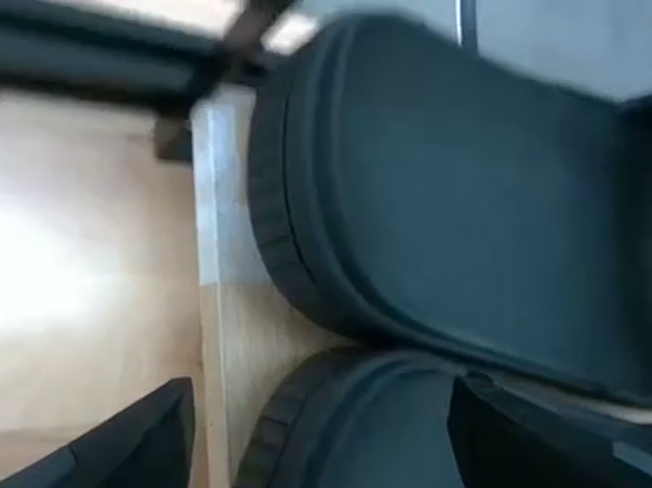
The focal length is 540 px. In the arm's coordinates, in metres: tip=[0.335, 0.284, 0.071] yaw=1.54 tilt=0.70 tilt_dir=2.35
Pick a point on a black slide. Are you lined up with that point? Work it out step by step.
Black slide: at (506, 222)
Spot straight below the gripper: (318, 399)
Offset right in the image ≈ 0.048 m
Offset up in the image ≈ 0.041 m
Image right, in the arm's axes = (cos(yaw), sin(yaw)) = (cos(1.54), sin(1.54)) = (0.031, 1.000)
Image up, in the arm's axes = (-sin(yaw), cos(yaw)) = (-1.000, 0.031)
Move = offset right × image right + offset up × image up = 0.048 × (0.031, 1.000) + 0.041 × (-1.000, 0.031) = (-0.040, 0.049) m
New position = tip + move = (0.335, 0.284) + (-0.040, 0.049) = (0.295, 0.333) m
Length of the move = √((-0.040)² + 0.049²) = 0.063 m
Lined up (within 0.02 m)? 0.063 ≥ 0.02, so no
